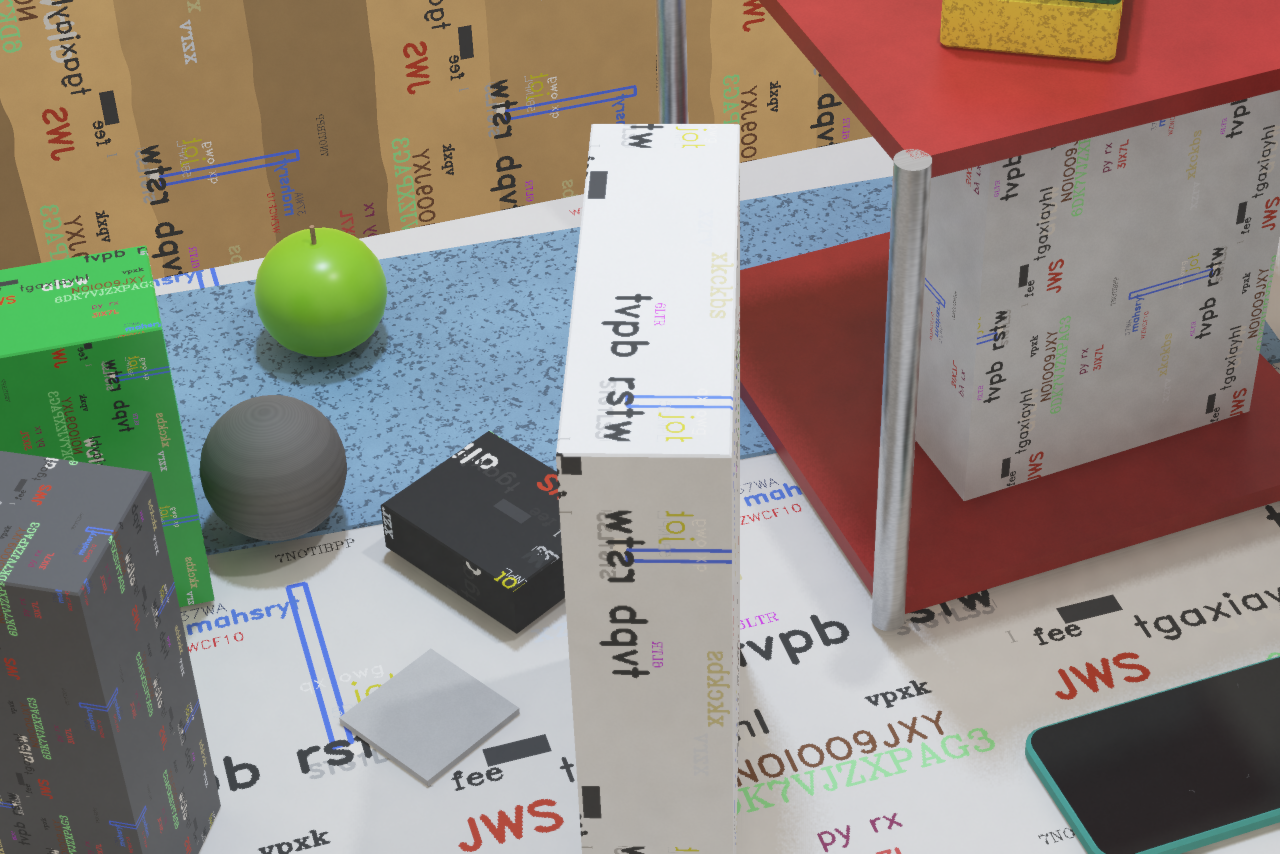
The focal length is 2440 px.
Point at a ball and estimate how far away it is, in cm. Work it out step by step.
Pixel: (273, 467)
Opposite edges: (200, 468), (346, 468)
Span in the image = 346 - 200 = 146 px
Real span ≈ 6.5 cm
Distance from the camera = focal length × real span / span in the image = 2440 × 6.5 / 146 = 108.6 cm
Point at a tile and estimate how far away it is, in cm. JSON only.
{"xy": [429, 716], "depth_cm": 104.1}
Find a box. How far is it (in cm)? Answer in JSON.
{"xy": [1097, 294], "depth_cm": 107.2}
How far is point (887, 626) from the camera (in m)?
1.072
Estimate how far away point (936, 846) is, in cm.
98.5
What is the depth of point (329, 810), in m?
1.008
